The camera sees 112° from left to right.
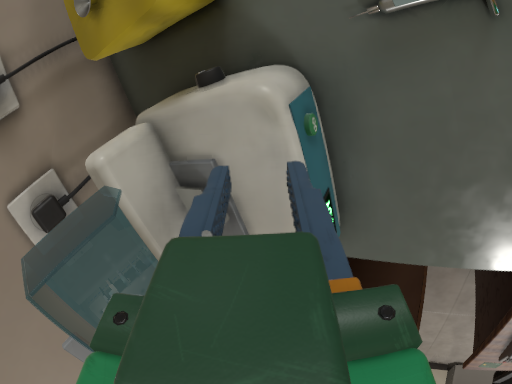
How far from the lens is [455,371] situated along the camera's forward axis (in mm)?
1728

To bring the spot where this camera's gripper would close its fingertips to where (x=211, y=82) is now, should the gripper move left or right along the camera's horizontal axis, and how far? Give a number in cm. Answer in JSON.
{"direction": "left", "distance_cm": 4.0}

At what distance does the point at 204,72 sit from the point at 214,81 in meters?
0.012

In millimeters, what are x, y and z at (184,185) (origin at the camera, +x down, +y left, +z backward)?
(-7, 76, -272)

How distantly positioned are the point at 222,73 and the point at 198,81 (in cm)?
2.2

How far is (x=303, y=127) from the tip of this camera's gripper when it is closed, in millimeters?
57

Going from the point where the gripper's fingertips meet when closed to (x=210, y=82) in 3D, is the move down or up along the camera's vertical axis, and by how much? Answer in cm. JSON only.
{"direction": "up", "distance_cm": 8.3}

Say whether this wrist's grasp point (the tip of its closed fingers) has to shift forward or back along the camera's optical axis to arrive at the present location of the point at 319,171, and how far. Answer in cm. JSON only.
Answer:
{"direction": "forward", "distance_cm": 5.4}

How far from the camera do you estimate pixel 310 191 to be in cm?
12.6

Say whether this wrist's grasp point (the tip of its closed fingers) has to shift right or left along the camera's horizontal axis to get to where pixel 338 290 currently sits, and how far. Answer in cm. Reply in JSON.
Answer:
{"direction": "right", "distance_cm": 2.3}

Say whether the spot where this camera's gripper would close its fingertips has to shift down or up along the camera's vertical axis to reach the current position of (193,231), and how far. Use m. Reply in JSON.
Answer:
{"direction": "down", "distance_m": 0.027}

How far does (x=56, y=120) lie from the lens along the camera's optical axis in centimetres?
27.5

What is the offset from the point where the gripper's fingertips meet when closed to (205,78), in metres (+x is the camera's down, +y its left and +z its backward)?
(-0.086, 0.045, -0.038)

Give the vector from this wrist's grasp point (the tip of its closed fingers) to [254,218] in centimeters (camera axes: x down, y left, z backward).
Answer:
(3.7, 0.3, -9.0)

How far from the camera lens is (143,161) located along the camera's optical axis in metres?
0.238

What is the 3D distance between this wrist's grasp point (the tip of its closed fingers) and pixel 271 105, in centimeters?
4.9

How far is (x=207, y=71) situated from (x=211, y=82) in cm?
1.0

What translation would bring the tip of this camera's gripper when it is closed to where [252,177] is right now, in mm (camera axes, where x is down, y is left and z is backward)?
(-1, 5, -55)

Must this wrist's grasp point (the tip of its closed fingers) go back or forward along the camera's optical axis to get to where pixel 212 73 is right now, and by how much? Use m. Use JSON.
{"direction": "forward", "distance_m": 0.038}

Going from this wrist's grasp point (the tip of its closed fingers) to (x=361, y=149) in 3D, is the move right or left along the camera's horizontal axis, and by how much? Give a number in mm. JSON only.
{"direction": "right", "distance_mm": 100}
